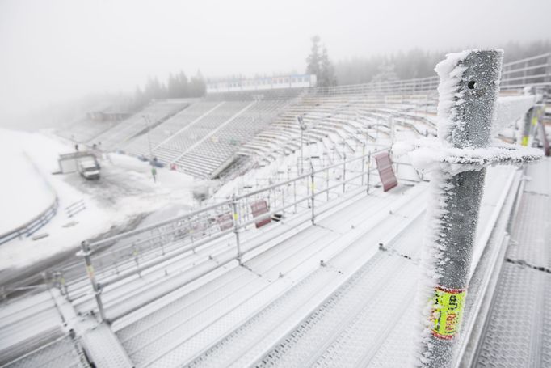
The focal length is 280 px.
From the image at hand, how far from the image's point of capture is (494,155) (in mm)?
891

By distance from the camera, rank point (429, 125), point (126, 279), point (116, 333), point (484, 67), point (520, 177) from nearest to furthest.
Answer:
1. point (484, 67)
2. point (116, 333)
3. point (126, 279)
4. point (520, 177)
5. point (429, 125)

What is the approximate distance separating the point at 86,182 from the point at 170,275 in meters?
26.8

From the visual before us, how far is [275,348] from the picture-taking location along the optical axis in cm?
224

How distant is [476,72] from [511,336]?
2.41 meters

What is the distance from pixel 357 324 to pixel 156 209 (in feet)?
55.9

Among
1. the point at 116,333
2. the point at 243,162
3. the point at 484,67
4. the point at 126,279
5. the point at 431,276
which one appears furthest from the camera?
the point at 243,162

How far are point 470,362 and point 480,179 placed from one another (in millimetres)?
1650

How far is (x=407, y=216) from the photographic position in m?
4.45

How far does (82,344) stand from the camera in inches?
99.0

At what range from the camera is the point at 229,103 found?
45.6 metres

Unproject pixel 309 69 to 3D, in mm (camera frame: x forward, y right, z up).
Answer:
(52531, 6507, 21588)

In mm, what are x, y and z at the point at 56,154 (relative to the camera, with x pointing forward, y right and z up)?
(42219, -33284, 4430)

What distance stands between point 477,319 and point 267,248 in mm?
2440

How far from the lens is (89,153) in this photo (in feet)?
93.0

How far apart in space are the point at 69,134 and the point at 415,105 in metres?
78.4

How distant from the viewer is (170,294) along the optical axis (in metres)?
3.16

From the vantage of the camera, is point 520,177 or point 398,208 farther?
point 520,177

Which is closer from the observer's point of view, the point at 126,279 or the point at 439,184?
the point at 439,184

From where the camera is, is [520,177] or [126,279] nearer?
[126,279]

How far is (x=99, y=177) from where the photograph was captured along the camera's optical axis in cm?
2583

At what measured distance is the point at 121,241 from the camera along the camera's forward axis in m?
13.1

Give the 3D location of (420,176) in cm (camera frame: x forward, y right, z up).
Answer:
(657, 344, 17)
